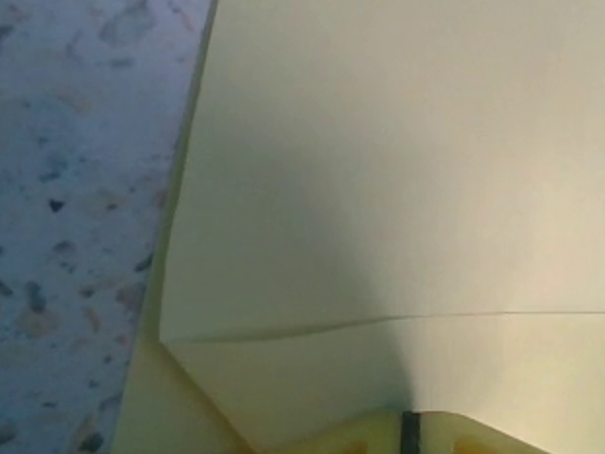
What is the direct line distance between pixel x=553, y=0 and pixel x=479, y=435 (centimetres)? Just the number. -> 5.0
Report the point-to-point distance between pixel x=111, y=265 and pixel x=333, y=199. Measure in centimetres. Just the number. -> 2.3
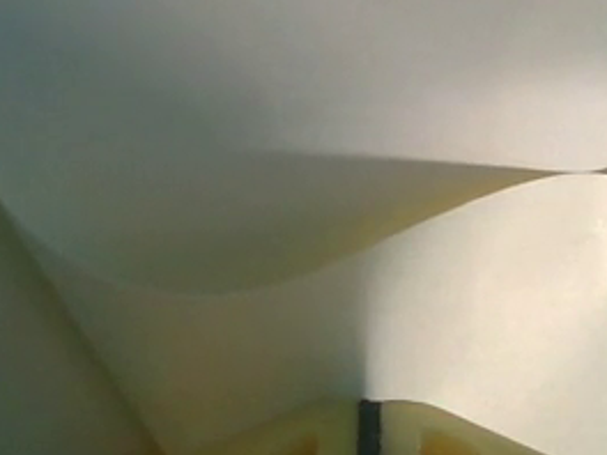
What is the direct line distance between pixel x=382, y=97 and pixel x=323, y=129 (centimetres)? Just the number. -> 0.7
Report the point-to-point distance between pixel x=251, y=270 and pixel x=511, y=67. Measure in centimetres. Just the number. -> 3.4
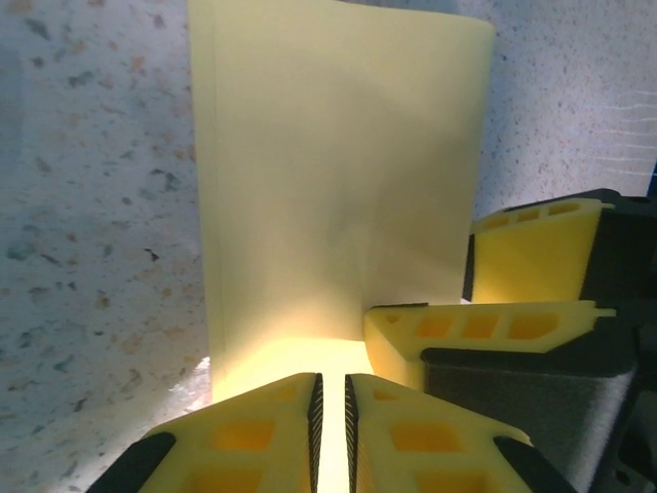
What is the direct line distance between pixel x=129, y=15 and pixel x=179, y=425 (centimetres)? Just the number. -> 7.0
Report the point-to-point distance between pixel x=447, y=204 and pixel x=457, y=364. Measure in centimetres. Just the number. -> 7.1
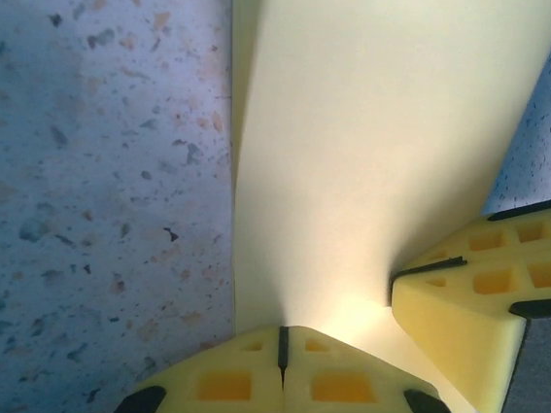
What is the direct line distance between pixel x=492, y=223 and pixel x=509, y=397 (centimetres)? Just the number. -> 5.2
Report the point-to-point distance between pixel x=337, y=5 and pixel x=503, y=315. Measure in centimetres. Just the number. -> 7.7
